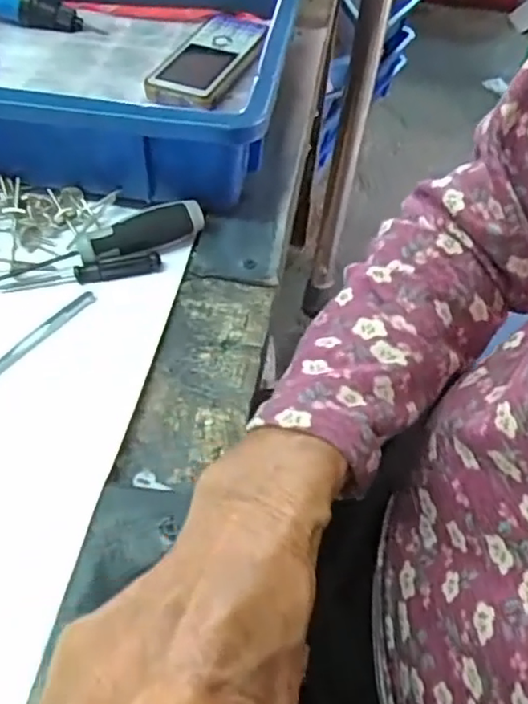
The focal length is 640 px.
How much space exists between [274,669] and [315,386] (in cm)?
9.9

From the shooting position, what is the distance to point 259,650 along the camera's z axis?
188 millimetres

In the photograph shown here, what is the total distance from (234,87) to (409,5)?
3.879 feet

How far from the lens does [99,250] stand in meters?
0.364

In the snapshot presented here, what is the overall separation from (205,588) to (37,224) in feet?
0.904

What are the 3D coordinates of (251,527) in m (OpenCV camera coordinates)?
(-0.005, 0.057, 0.214)

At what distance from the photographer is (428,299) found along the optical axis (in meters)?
0.279

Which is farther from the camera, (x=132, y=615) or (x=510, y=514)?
(x=510, y=514)

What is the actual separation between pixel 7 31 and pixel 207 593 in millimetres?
551

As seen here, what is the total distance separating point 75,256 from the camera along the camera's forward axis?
1.209ft

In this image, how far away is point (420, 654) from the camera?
0.263 m

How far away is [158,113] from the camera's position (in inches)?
13.44

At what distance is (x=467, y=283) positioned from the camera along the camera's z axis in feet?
0.938

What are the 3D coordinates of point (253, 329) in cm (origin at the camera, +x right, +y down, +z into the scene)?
(-0.6, -1.3, 35.4)

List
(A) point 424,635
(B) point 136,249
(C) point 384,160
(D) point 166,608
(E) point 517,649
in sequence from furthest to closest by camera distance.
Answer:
(C) point 384,160 > (B) point 136,249 > (A) point 424,635 > (E) point 517,649 > (D) point 166,608

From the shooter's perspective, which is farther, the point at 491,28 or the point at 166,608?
the point at 491,28

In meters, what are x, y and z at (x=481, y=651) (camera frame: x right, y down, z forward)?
(0.075, 0.103, 0.238)

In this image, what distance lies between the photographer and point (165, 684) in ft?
0.545

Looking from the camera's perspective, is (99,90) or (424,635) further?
(99,90)

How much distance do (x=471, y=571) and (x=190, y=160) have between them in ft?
0.879

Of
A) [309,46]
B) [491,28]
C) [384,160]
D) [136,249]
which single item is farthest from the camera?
[491,28]

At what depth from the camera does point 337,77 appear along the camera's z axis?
1208 mm

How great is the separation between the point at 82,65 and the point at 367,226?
3.926ft
